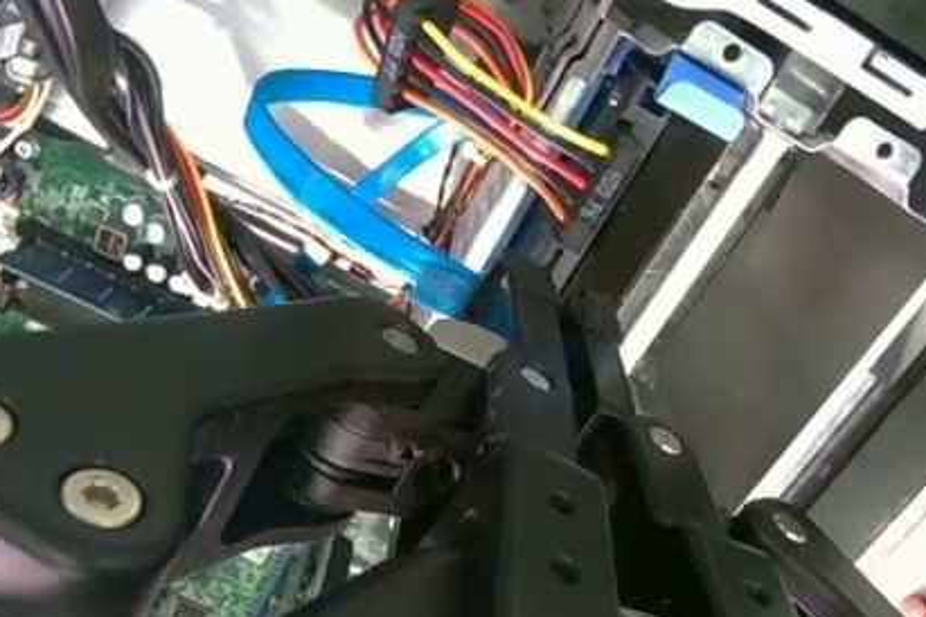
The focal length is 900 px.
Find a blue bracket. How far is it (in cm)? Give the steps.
Position in the image: (699, 86)
Opposite edges: (663, 75), (744, 121)
Apparent size = sqrt((744 - 663)^2 + (121 - 75)^2) = 93 px
Real size: about 1.7 cm
Depth = focal length * real size / apparent size = 900 * 1.7 / 93 = 16.5 cm
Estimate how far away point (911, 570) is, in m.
0.414
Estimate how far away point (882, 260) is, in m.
0.215
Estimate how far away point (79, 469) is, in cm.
7.0
